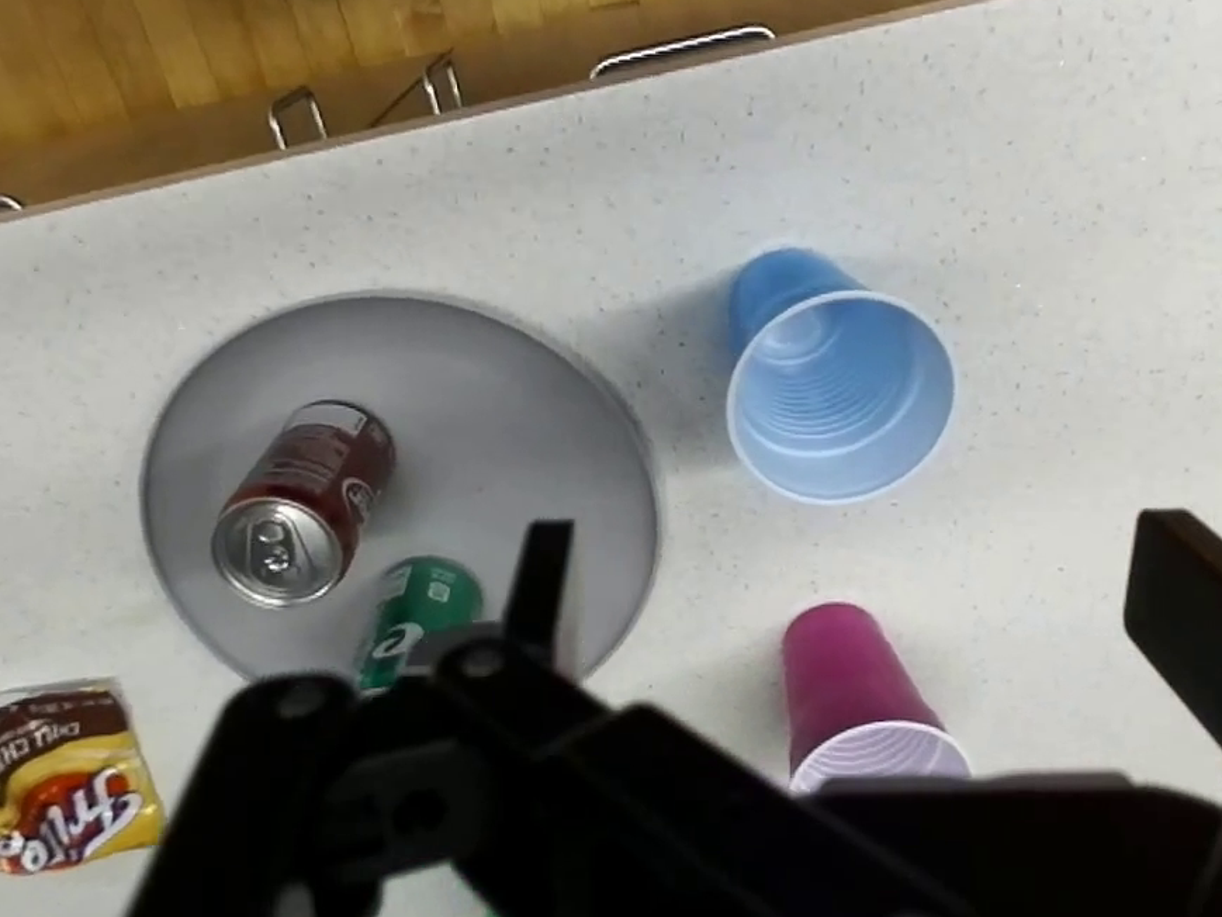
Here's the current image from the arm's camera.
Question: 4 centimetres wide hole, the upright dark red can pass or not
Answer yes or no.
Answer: No.

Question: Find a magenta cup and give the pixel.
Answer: x=851, y=670

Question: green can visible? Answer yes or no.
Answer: Yes.

